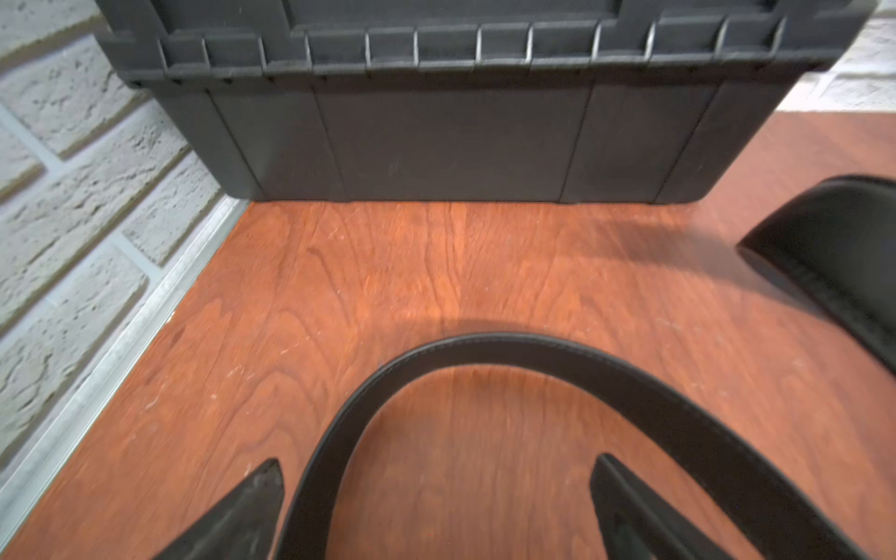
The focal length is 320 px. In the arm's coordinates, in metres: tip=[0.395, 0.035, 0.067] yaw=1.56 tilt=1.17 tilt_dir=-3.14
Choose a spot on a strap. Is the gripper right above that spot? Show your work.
Strap: at (779, 520)
Where the gripper would land: (447, 500)
Gap right in the picture ≈ 0.124 m
Gap up in the picture ≈ -0.010 m
Picture right, in the arm's axes = (cos(yaw), sin(yaw)) = (cos(1.56), sin(1.56)) = (0.011, 1.000)
Picture up, in the arm's axes = (-sin(yaw), cos(yaw)) = (-1.000, 0.011)
Move = gap right * picture right + gap up * picture up = 0.124 * (0.011, 1.000) + (-0.010) * (-1.000, 0.011) = (0.011, 0.124) m
New position = tip + move = (0.395, 0.035) + (0.011, 0.124) = (0.406, 0.159) m
Length of the move = sqrt(0.011^2 + 0.124^2) = 0.124 m
Lined up (within 0.02 m)? 0.124 >= 0.02, so no
